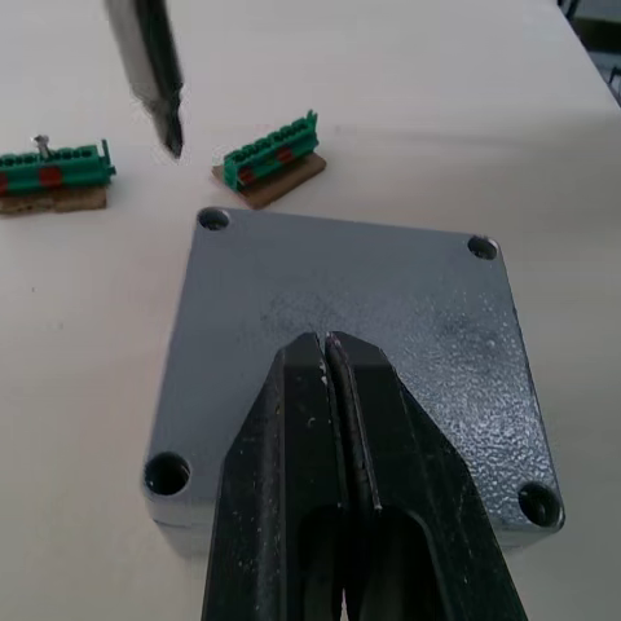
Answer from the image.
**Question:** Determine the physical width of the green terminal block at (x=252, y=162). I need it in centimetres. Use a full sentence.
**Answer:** Width-wise, the green terminal block at (x=252, y=162) comes in at 1.4cm.

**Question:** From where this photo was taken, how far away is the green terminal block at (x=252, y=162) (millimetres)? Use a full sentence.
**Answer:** Looking through the camera, the green terminal block at (x=252, y=162) is about 205mm away.

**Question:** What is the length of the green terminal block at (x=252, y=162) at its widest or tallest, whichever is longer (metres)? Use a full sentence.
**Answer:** The longest side of the green terminal block at (x=252, y=162) is approximately 0.043m.

